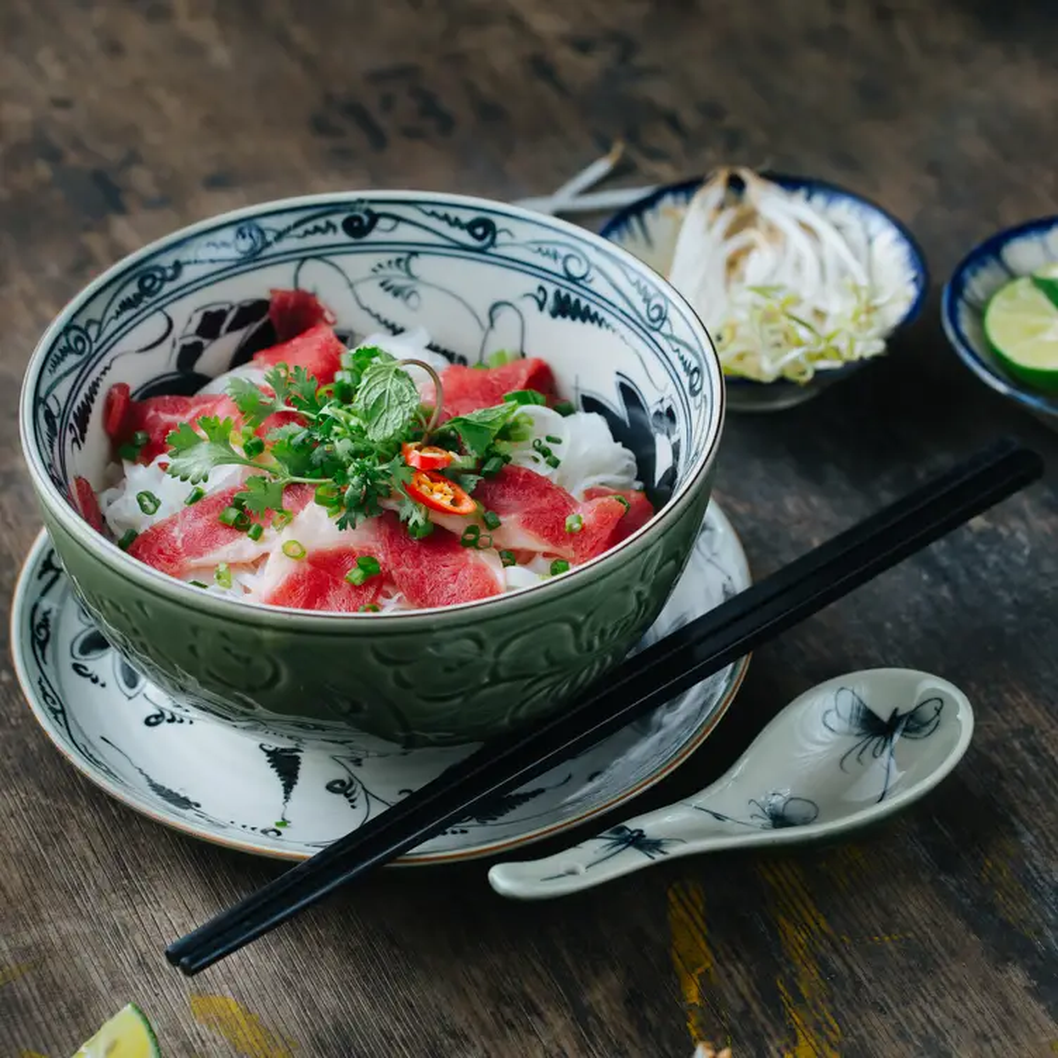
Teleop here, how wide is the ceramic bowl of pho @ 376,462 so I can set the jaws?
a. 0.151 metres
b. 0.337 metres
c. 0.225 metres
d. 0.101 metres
a. 0.151 metres
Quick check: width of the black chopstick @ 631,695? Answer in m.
0.009 metres
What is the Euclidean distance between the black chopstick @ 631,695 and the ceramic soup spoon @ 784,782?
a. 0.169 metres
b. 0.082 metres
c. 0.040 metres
c. 0.040 metres
